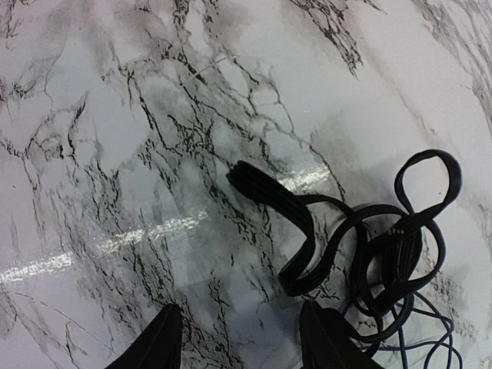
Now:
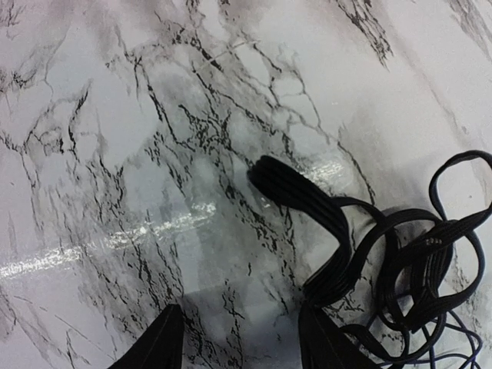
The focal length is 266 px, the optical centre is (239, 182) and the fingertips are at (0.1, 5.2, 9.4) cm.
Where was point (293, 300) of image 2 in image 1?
[272, 288]
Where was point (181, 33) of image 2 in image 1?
[169, 49]
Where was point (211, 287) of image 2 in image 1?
[198, 278]
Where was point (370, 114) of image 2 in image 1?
[340, 120]
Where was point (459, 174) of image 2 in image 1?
[426, 172]
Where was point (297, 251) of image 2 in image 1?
[275, 244]
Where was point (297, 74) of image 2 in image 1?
[273, 86]
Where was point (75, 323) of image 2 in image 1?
[74, 315]
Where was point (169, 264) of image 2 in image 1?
[160, 256]
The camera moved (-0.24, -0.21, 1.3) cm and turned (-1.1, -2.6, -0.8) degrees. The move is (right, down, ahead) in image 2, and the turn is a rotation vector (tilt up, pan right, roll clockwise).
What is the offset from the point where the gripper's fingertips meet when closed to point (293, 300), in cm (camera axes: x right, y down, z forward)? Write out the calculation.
Match in image 1: (272, 288)
Lens distortion: too large to triangulate
Depth by eye ~ 9.6 cm
Right of the camera ~ 2.1 cm
Down from the camera ~ 4.6 cm
From the fingertips = (right, down, depth) - fingertips = (2.1, 4.6, 9.6) - (0.1, 5.2, 9.4) = (2.0, -0.6, 0.2) cm
Between the fingers? maybe
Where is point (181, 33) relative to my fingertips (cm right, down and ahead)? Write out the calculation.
Match in image 1: (169, 49)
Lens distortion: too large to triangulate
Depth by eye ~ 10.0 cm
Right of the camera ~ -2.5 cm
Down from the camera ~ -6.4 cm
From the fingertips = (right, down, depth) - fingertips = (-2.5, -6.4, 10.0) - (0.1, 5.2, 9.4) = (-2.6, -11.6, 0.6) cm
Between the fingers? no
